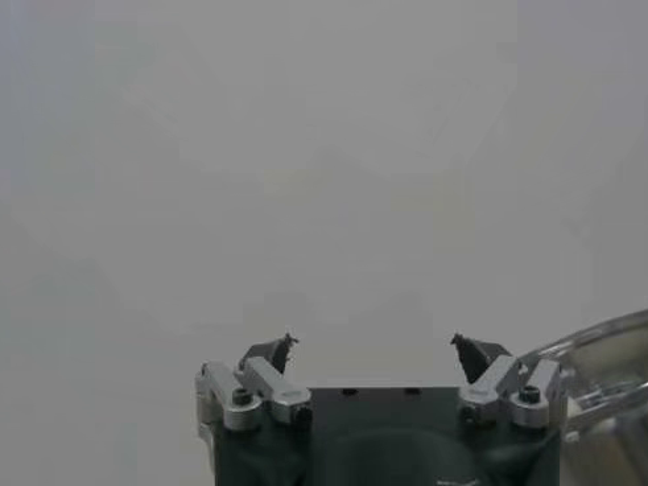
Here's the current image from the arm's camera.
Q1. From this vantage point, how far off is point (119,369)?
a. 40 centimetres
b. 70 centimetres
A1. b

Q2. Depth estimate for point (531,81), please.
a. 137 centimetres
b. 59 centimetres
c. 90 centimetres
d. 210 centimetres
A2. c

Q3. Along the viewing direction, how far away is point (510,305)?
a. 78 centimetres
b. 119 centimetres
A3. a

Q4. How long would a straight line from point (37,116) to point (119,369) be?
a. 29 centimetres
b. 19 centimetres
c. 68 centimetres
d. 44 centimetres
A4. d

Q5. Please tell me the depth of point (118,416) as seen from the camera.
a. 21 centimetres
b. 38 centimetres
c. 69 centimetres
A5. c

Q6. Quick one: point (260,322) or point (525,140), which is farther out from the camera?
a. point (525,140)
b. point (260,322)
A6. a

